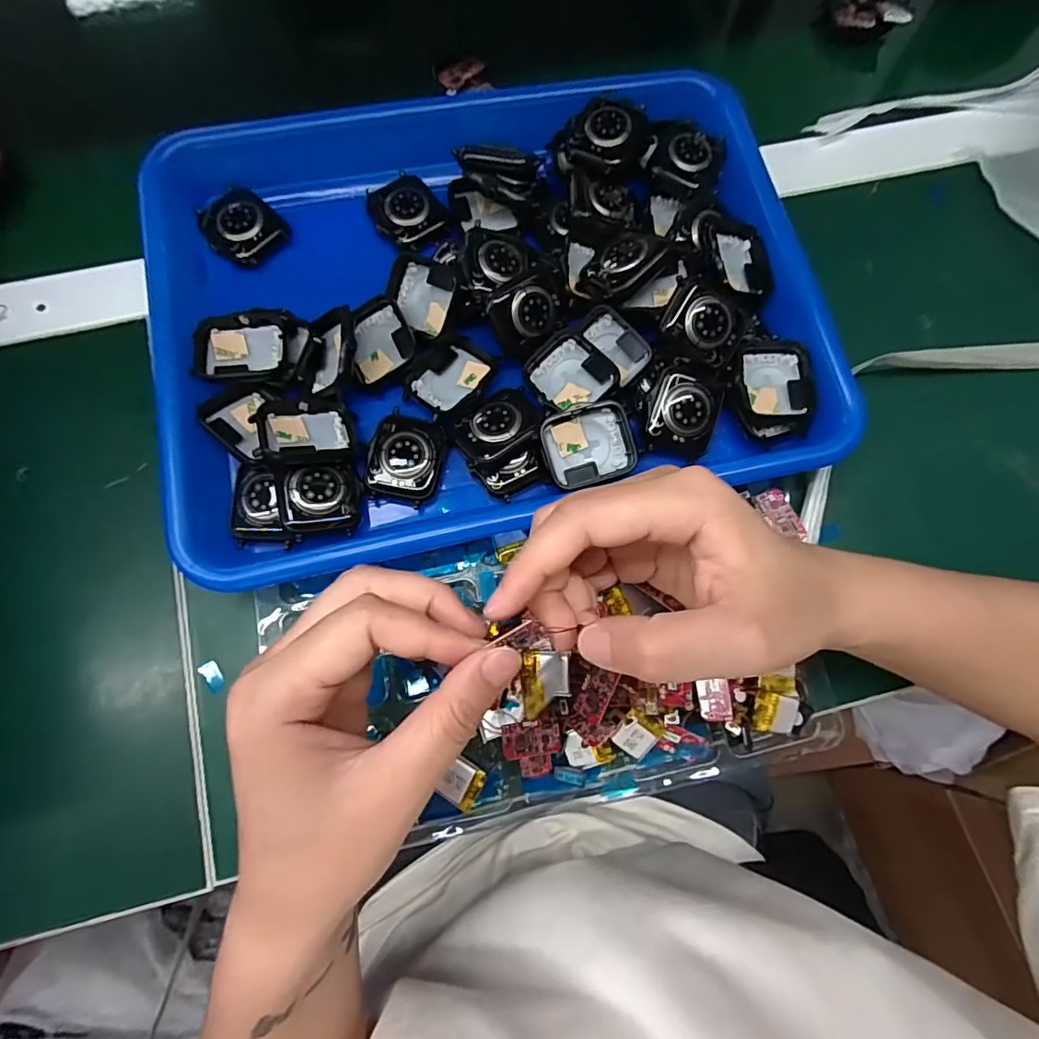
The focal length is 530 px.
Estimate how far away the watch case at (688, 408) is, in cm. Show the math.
Edge pixels: (692, 370), (667, 452)
Actual size ≈ 4.3 cm
Size in the image = sqrt((692 - 667)^2 + (452 - 370)^2) = 86 px
Depth = focal length * actual size / size in the image = 530 * 4.3 / 86 = 26.5 cm
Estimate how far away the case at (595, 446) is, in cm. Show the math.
Edge pixels: (543, 457), (632, 432)
Actual size ≈ 4.4 cm
Size in the image = sqrt((632 - 543)^2 + (457 - 432)^2) = 92 px
Depth = focal length * actual size / size in the image = 530 * 4.4 / 92 = 25.3 cm
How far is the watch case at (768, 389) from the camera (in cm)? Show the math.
Edge pixels: (770, 339), (770, 440)
Actual size ≈ 5.2 cm
Size in the image = 440 - 339 = 101 px
Depth = focal length * actual size / size in the image = 530 * 5.2 / 101 = 27.3 cm
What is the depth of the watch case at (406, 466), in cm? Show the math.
Edge pixels: (416, 418), (395, 500)
Actual size ≈ 4.1 cm
Size in the image = sqrt((416 - 395)^2 + (500 - 418)^2) = 85 px
Depth = focal length * actual size / size in the image = 530 * 4.1 / 85 = 25.6 cm
